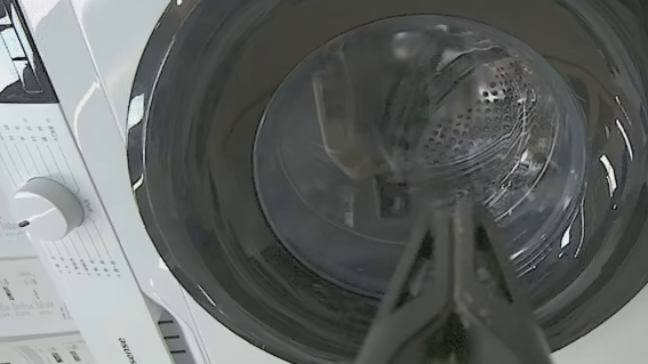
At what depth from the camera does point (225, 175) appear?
1.783 feet

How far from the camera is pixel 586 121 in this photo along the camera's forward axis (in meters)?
0.487

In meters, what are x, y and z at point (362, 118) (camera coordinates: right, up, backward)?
(0.038, 0.064, -0.560)

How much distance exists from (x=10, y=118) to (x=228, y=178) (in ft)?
0.669

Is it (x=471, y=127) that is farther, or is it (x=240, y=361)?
(x=240, y=361)

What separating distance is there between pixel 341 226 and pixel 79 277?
0.284 meters

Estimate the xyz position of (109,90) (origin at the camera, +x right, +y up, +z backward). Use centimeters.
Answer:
(-18.2, 8.1, -54.2)

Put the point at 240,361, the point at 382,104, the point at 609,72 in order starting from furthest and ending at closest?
the point at 240,361
the point at 382,104
the point at 609,72

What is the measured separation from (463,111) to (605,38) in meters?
0.155

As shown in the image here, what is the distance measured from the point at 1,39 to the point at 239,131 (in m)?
0.211

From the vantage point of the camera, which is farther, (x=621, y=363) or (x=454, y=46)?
(x=621, y=363)

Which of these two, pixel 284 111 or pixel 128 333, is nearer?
pixel 284 111

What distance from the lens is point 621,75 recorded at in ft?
1.474

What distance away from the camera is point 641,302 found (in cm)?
60.2

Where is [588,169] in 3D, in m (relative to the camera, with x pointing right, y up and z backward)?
(0.251, 0.012, -0.508)

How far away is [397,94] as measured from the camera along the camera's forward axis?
1.794 ft

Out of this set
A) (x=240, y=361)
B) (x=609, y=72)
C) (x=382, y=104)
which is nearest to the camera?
(x=609, y=72)

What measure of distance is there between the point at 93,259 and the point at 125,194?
9.9 centimetres

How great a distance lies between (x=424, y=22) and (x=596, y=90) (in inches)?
6.47

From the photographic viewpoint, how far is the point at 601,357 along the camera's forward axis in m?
0.654

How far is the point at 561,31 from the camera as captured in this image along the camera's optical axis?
44.5 cm

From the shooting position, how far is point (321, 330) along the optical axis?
62.7 centimetres

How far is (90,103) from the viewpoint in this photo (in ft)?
1.811
